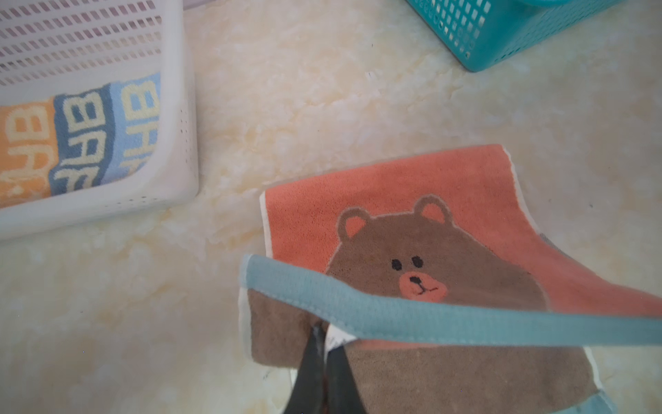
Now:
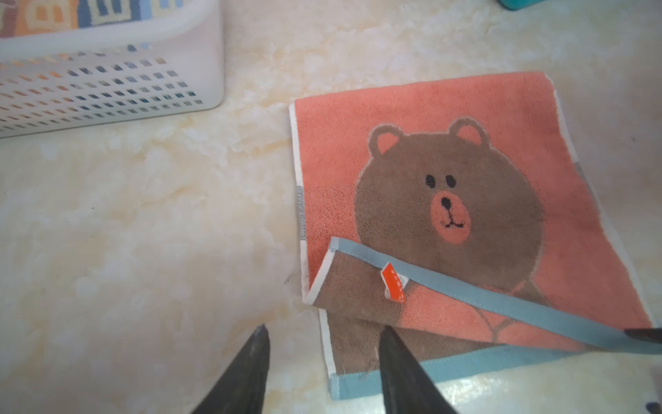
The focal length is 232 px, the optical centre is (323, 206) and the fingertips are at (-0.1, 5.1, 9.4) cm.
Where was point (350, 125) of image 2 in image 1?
[319, 211]
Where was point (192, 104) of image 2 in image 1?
[169, 203]
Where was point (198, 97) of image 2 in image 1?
[174, 200]
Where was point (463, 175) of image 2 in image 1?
[430, 255]
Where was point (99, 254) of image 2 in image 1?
[90, 360]
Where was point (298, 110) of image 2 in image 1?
[268, 202]
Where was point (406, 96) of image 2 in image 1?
[371, 178]
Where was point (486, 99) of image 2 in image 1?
[448, 176]
